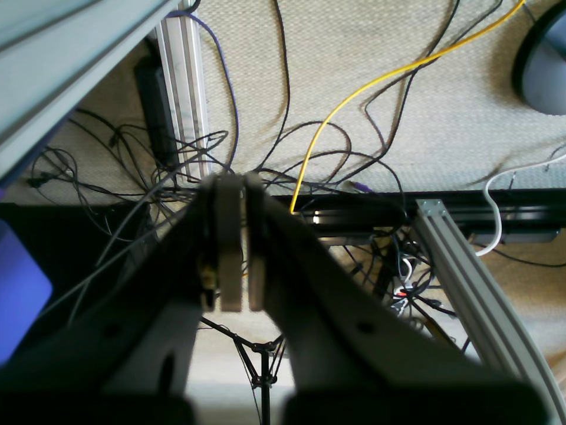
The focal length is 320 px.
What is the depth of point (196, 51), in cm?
53.9
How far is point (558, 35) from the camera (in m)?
0.504
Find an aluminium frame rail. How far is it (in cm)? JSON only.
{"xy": [474, 294], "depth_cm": 55.1}
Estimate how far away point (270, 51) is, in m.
0.564
